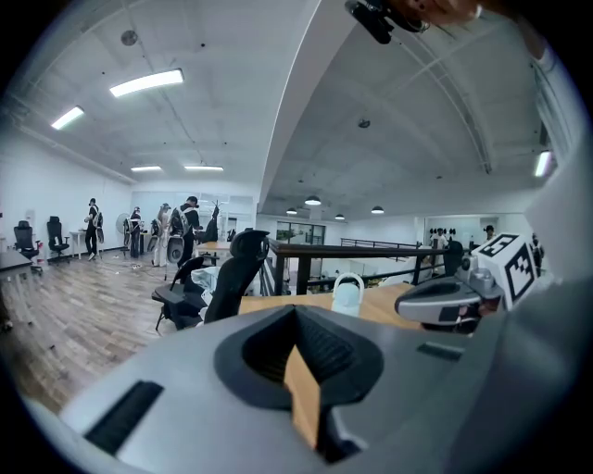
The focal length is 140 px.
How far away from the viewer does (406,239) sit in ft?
17.074

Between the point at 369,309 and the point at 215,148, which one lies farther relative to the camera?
the point at 215,148

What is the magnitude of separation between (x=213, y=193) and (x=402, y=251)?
5.393 m

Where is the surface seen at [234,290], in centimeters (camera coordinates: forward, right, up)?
(77.0, -36.8, -32.2)

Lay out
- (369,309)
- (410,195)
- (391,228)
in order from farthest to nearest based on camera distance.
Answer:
(391,228)
(410,195)
(369,309)

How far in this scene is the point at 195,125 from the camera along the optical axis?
245.7cm

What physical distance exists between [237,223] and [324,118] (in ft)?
13.992

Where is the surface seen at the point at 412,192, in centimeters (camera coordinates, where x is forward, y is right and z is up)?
(463.9, 480.4, 185.0)

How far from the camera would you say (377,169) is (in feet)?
13.779

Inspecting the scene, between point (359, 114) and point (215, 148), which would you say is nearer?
point (359, 114)

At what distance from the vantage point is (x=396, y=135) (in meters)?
2.470

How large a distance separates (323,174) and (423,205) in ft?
14.738

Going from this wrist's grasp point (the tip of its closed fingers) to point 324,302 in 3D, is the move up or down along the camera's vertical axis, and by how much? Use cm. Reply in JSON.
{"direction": "down", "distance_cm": 27.2}

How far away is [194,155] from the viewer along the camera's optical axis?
146.53 inches

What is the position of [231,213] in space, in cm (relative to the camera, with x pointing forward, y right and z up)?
(481.6, -238.2, 86.2)

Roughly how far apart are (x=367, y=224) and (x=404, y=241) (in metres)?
1.830

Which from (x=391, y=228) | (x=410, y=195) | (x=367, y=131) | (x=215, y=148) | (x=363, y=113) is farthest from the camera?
(x=391, y=228)

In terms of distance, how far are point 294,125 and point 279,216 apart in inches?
198.64

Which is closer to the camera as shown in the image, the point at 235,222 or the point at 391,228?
the point at 235,222

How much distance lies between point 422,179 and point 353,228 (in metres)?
3.594

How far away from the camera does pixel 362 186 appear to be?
17.888ft

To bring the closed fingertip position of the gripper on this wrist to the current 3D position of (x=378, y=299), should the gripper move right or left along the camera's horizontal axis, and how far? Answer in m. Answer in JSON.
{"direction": "right", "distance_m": 0.448}

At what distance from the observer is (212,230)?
291.2 cm

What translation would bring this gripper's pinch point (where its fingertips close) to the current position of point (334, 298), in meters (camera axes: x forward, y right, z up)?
(0.284, 0.109, -0.134)

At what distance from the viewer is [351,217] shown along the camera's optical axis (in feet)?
19.897

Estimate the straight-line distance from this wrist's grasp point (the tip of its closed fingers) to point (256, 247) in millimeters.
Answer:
731

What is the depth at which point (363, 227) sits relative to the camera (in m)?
6.150
